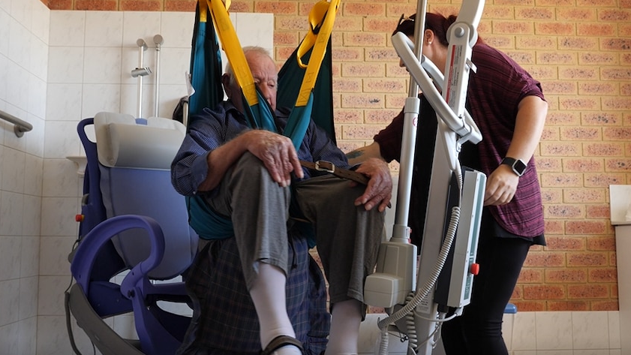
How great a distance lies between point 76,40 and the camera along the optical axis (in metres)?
3.58

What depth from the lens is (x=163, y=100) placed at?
3.53m

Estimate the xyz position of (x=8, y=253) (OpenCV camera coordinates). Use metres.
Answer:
(-1.58, 0.39, 3.06)

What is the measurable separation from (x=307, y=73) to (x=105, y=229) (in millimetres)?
830

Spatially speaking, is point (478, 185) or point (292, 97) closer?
point (478, 185)

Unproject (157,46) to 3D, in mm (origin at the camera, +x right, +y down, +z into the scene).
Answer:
(-942, -782, 3535)

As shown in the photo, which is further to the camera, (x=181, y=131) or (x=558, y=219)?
(x=558, y=219)

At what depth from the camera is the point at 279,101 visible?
2.02 meters

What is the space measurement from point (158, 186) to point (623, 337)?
290 cm

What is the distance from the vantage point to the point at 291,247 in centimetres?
160

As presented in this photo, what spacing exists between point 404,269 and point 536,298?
2493 millimetres

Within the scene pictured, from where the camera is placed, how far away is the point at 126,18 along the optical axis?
3.58 meters

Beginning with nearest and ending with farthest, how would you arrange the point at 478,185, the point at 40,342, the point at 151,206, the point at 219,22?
the point at 478,185
the point at 219,22
the point at 151,206
the point at 40,342

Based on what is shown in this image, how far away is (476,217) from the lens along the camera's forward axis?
1457 mm

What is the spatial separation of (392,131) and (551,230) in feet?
6.26

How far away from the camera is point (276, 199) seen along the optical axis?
1.35 meters

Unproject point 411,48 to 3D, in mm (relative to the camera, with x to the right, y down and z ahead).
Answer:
(246, -331, 1523)

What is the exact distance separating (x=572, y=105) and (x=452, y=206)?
105 inches

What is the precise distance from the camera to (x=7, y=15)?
3.03 metres

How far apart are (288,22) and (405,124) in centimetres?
231

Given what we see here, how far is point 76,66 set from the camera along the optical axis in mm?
3558

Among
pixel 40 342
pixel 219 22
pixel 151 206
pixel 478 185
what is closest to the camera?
pixel 478 185

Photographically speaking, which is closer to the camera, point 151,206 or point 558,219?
point 151,206
